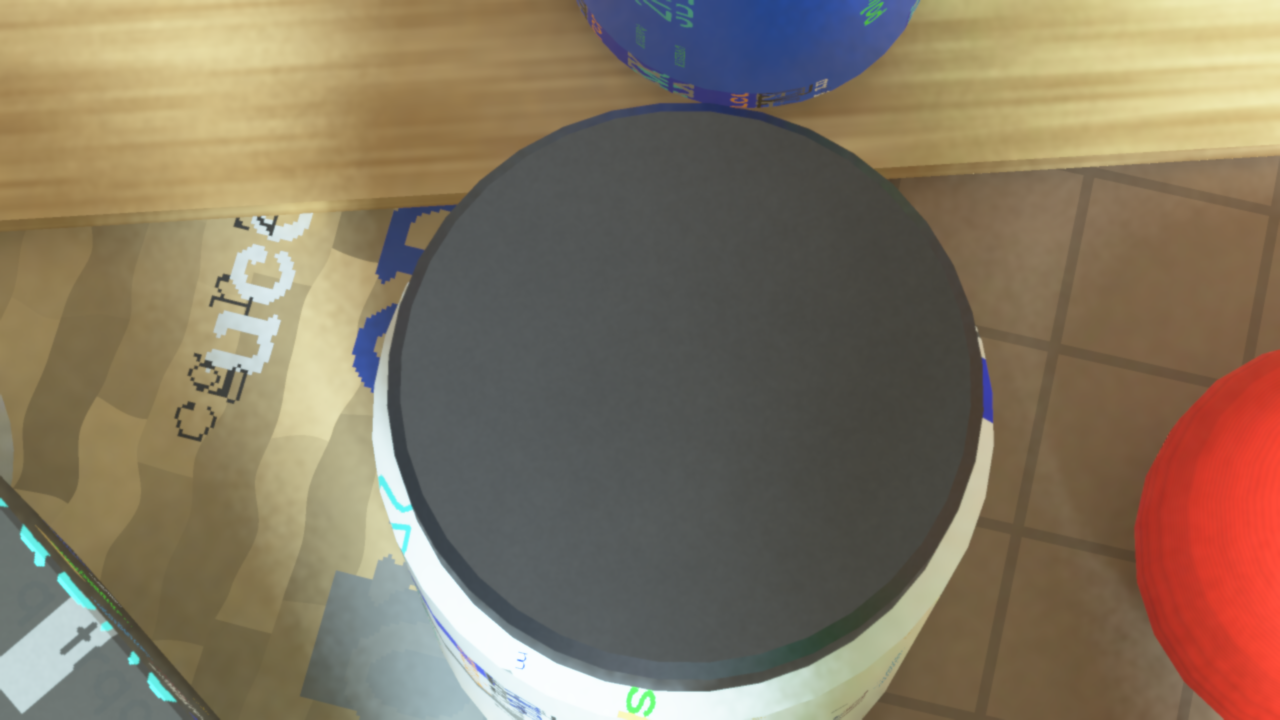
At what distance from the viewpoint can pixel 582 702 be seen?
391 millimetres

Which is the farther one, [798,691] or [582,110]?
[582,110]

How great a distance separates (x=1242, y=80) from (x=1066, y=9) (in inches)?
1.36

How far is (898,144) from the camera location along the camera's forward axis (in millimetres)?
510

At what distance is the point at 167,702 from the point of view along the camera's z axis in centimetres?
32.7

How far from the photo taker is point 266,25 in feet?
1.692

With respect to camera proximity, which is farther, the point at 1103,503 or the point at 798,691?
the point at 1103,503

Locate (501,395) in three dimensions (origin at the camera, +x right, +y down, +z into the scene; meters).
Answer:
(-0.019, 0.005, 0.382)

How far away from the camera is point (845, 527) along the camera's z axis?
0.377 meters

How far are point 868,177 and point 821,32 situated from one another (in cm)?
9.0

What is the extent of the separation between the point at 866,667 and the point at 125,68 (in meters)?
0.199

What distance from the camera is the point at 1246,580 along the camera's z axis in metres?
0.441

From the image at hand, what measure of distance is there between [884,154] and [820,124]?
0.013 meters

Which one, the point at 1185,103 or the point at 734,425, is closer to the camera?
the point at 734,425

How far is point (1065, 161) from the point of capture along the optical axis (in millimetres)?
512

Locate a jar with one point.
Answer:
[682, 424]

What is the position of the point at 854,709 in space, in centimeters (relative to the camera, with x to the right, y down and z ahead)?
(3.4, 5.5, 44.5)

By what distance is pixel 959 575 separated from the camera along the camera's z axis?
1.635ft
